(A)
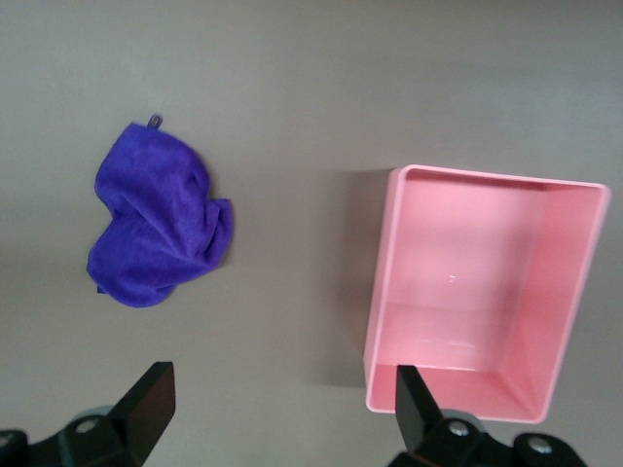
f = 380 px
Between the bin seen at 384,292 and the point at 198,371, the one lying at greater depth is the point at 198,371.
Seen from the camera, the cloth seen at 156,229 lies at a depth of 503 mm.
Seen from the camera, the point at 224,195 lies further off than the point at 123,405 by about 409 mm.
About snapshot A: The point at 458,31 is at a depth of 478 mm.
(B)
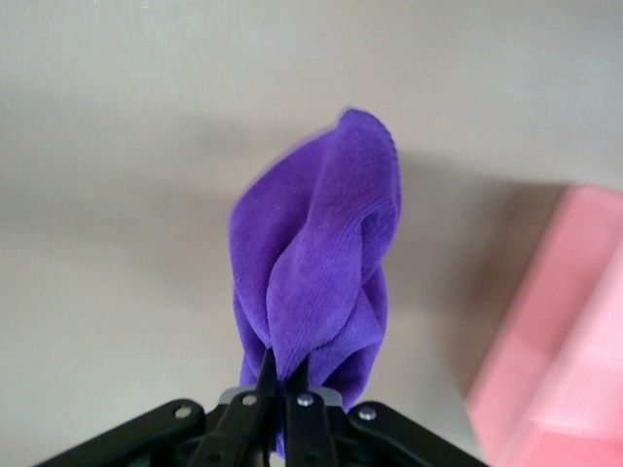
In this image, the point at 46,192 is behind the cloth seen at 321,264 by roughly 242 mm.
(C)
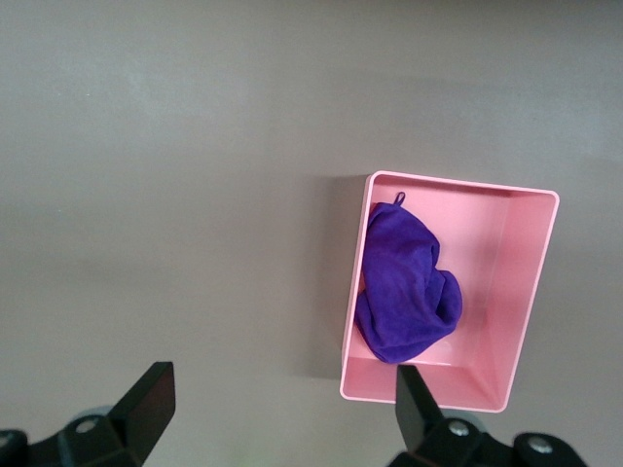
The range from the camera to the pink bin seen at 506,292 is 558 mm.
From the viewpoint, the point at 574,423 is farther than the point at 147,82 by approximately 125 mm.
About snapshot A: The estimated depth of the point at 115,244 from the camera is 525 mm.
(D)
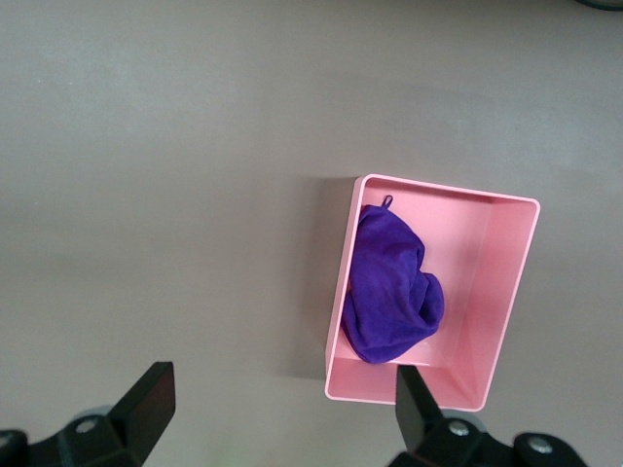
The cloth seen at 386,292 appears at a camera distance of 573 mm.
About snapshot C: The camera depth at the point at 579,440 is 665 mm.
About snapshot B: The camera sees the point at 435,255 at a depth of 396 mm.
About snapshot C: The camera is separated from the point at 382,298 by 575 mm.
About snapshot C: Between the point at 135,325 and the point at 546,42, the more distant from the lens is the point at 135,325.
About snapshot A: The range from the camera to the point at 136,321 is 569 mm.
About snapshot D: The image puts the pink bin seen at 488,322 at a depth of 570 mm.
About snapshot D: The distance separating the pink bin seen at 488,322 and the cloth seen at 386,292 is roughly 161 mm.
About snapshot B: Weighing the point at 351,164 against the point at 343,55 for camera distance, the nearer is the point at 351,164.
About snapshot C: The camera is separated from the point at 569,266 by 595 mm.
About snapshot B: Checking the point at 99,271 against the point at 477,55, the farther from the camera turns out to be the point at 99,271.
